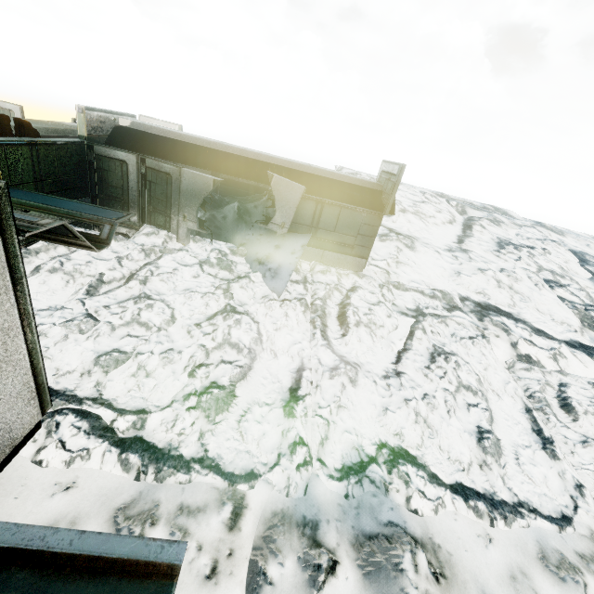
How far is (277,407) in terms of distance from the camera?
658cm

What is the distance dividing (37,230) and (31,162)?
5464mm

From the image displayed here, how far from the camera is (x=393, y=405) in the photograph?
288 inches

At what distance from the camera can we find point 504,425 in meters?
7.73

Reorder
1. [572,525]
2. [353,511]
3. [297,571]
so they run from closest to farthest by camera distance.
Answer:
[297,571]
[353,511]
[572,525]

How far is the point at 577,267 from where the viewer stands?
19.0 m

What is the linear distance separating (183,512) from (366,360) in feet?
18.2

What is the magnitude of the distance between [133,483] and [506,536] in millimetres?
6757

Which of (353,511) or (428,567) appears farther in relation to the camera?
(353,511)

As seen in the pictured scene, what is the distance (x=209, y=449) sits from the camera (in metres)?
5.62

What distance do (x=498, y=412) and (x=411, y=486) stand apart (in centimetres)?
401

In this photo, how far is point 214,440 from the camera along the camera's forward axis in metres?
5.80

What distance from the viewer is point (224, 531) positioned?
4547mm

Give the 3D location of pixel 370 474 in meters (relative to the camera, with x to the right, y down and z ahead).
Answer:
(1.45, 3.50, 5.85)

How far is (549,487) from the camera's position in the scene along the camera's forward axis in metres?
6.59

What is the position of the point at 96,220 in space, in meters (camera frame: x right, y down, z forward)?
(-4.75, -1.82, 7.05)

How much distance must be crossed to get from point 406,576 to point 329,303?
7.04 metres

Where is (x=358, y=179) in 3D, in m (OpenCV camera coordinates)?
(2.47, -4.70, 11.90)

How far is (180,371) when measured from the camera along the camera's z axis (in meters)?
6.66

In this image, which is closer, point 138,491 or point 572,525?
point 138,491

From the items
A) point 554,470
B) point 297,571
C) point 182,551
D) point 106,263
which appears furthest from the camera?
point 106,263

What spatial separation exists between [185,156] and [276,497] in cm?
1088

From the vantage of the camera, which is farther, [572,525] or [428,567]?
[572,525]
